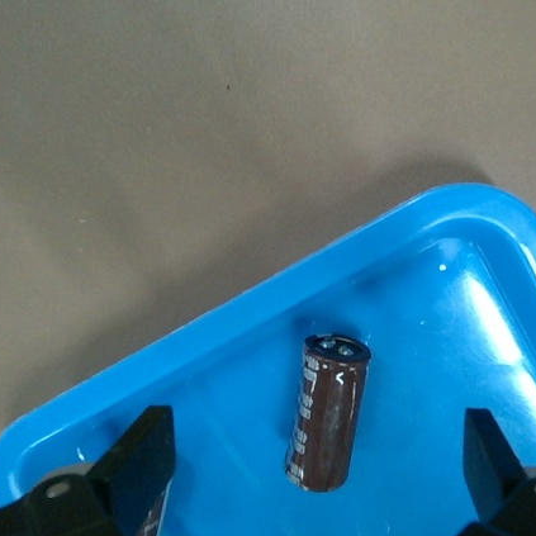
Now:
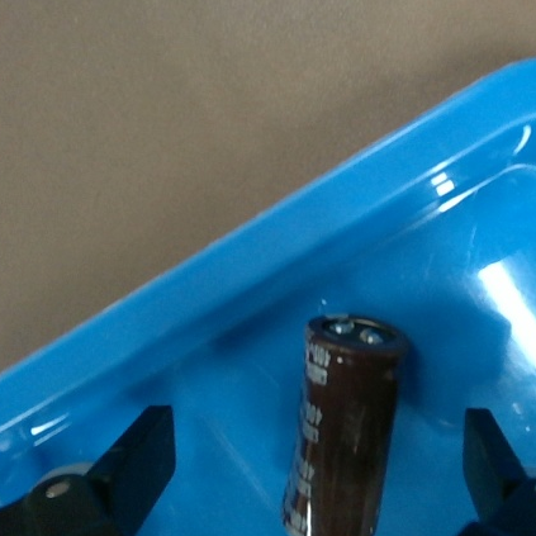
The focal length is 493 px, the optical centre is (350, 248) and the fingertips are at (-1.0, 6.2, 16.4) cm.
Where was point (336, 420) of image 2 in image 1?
[322, 406]
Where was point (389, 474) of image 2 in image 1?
[356, 438]
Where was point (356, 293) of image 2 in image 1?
[336, 318]
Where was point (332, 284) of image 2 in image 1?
[320, 312]
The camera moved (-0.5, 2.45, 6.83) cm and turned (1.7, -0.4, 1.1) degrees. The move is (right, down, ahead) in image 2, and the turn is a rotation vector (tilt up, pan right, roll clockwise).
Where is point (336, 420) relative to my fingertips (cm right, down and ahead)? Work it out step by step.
Match in image 1: (322, 406)
Lens distortion: small
With the camera's turn undone = (322, 406) rotated by (-1.7, 0.4, -1.1) degrees = (328, 423)
Parallax in x = 328 - 336 = -8 px, too small to triangulate
Depth: about 12.5 cm
Right of the camera = (x - centre x) * depth / focal length = (336 - 350) * 12.5 / 493 = -0.4 cm
Down from the camera = (y - centre y) * depth / focal length = (420 - 248) * 12.5 / 493 = 4.4 cm
Offset = (right, down, depth) - fingertips = (-0.4, 4.4, 12.5) - (-1.0, 6.2, 16.4) = (0.6, -1.8, -3.9) cm
Between the fingers? no
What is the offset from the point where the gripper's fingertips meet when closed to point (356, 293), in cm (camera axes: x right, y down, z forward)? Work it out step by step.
Match in image 1: (336, 318)
Lens distortion: small
With the camera's turn undone = (336, 318) rotated by (-1.7, 0.4, -1.1) degrees = (341, 333)
Parallax in y = 333 - 293 = 40 px
Pixels from centre = 333 - 248 = 85 px
Depth = (focal length * move down - pixels from centre * move ahead) / parallax = (493 * 2.45 - 85 * 6.83) / 40 = (1207.85 - 580.55) / 40 = 627.3 / 40 = 15.7 cm
Right of the camera = (x - centre x) * depth / focal length = (356 - 350) * 15.7 / 493 = 0.2 cm
Down from the camera = (y - centre y) * depth / focal length = (293 - 248) * 15.7 / 493 = 1.4 cm
Offset = (right, down, depth) - fingertips = (0.2, 1.4, 15.7) - (-1.0, 6.2, 16.4) = (1.2, -4.8, -0.7) cm
Between the fingers? no
